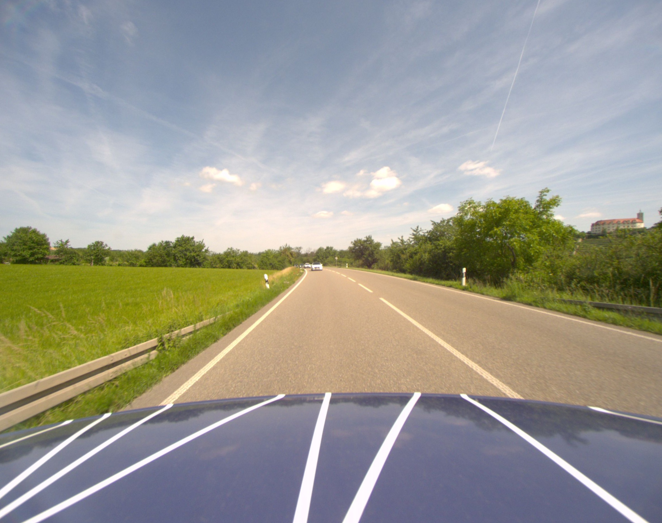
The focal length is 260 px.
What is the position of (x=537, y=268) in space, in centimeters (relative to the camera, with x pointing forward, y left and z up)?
(1241, -962, -34)

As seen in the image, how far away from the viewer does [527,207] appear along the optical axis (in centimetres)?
1394

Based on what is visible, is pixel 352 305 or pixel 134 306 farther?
pixel 134 306

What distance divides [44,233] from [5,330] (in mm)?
67543

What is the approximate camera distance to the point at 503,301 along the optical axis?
9.32 metres

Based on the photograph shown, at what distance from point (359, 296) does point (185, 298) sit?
13.3 meters

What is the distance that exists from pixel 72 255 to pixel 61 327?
67545 millimetres

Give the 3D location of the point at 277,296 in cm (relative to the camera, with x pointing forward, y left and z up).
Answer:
(1173, 239, -156)

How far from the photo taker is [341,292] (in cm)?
1307

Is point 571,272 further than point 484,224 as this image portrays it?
No

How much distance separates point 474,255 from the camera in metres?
17.1

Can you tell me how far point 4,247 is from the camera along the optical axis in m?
53.5

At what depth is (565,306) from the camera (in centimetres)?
740

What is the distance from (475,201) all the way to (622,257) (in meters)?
8.37

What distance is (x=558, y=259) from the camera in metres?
12.5

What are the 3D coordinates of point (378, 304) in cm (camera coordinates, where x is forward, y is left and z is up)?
(929, -165, -152)

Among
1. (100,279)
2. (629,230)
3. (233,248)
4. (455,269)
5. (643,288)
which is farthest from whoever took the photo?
(233,248)

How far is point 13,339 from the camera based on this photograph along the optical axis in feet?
29.1

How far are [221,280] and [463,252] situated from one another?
26.1 metres

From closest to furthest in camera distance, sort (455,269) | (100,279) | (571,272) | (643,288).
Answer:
(643,288) → (571,272) → (455,269) → (100,279)

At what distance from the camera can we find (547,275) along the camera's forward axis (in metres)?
11.6

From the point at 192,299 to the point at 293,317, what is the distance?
43.9ft

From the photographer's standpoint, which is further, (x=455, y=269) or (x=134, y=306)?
(x=455, y=269)
